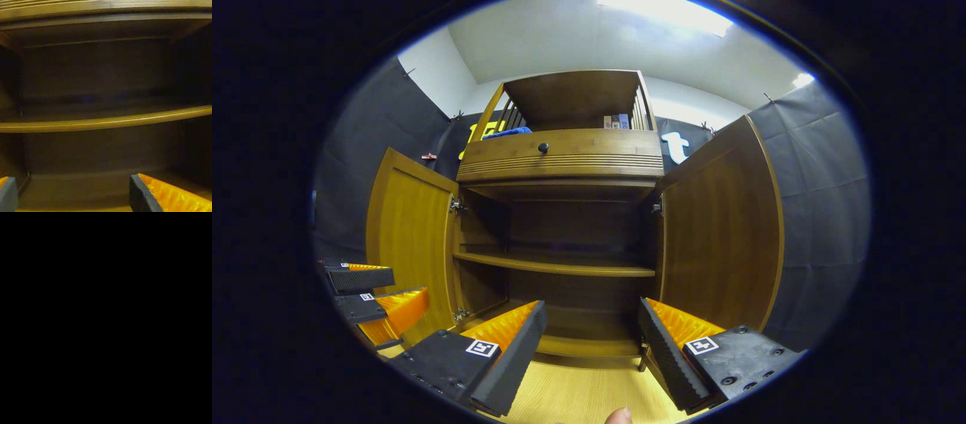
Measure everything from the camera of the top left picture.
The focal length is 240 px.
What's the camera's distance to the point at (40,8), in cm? about 38.7 centimeters
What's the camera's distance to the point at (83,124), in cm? about 41.9 centimeters
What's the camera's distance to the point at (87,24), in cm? about 43.7 centimeters
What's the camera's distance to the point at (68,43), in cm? about 69.1 centimeters
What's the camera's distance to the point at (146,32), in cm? about 60.6 centimeters
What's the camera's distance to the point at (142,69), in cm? about 78.1 centimeters
